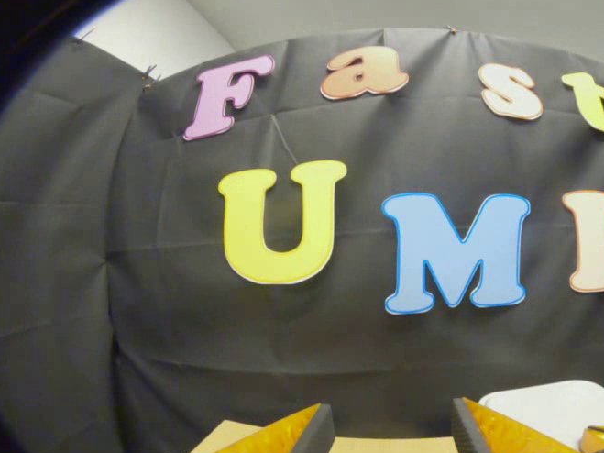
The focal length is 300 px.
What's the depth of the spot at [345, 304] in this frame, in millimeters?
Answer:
698 mm
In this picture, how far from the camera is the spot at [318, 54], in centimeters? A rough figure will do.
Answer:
94 cm
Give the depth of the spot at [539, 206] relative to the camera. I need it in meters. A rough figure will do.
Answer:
0.60 m
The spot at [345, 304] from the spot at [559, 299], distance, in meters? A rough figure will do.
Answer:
0.59 m
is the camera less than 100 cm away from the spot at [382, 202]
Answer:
yep
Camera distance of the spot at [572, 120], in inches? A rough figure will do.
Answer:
24 in
